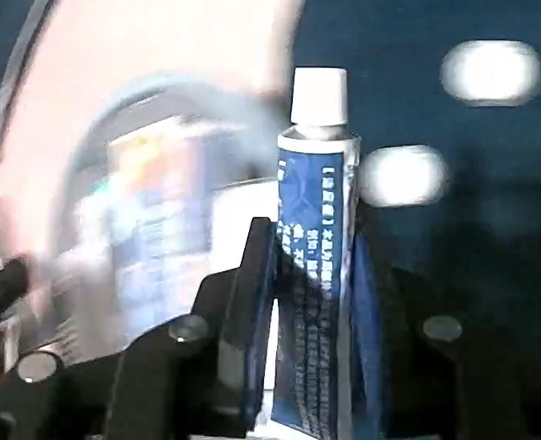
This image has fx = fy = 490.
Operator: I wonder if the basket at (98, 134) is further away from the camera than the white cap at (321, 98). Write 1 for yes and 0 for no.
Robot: 1
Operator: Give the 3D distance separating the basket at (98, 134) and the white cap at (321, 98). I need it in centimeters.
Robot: about 25.5 cm
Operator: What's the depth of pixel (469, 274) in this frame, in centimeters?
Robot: about 22.4 cm
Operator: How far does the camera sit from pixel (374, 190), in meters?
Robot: about 0.251 m
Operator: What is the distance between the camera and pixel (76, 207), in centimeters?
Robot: about 34.8 cm
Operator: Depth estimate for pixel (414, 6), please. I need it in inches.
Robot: about 9.8 in
